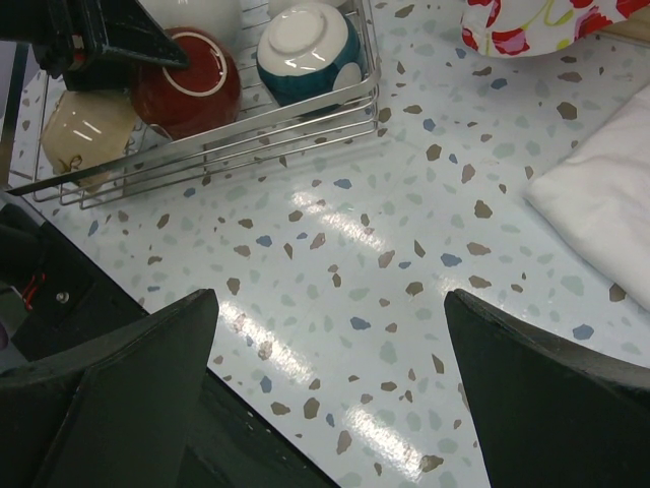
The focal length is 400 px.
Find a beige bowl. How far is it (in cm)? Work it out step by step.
Position in the image: (86, 132)
Endpoints: (43, 132), (131, 132)
Size in pixels = 131 - 43 = 88 px
Physical size: about 8.5 cm
Distance from the camera = focal length * physical size / size in pixels = 400 * 8.5 / 88 = 38.6 cm
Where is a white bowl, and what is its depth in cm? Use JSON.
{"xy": [217, 17], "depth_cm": 43.1}
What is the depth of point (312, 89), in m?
0.39
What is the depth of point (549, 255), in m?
0.35
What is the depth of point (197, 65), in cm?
37.4
